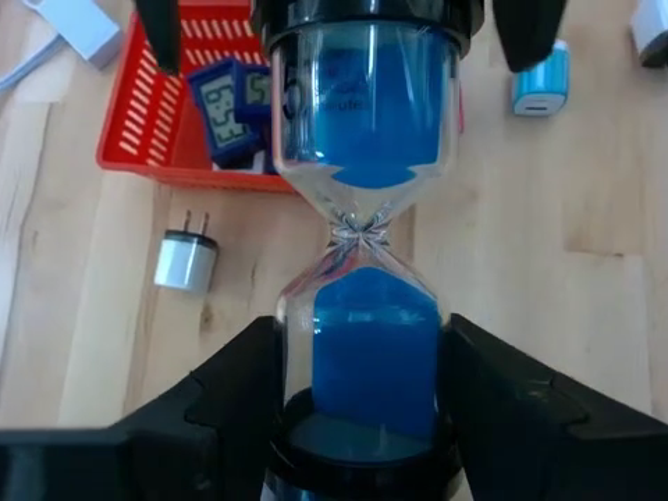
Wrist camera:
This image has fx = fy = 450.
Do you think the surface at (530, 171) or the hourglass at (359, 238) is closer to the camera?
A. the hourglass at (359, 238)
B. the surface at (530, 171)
A
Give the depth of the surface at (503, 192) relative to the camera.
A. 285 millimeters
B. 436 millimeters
A
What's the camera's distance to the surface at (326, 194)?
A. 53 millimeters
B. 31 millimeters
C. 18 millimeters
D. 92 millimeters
D
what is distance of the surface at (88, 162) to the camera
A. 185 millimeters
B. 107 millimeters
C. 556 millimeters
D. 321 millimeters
D
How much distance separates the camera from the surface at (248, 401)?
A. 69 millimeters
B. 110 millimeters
A
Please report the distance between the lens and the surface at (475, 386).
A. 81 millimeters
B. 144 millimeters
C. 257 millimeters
A
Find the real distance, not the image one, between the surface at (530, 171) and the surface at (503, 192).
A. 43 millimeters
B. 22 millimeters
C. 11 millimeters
B
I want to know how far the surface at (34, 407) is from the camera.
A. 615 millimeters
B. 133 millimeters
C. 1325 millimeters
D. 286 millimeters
D
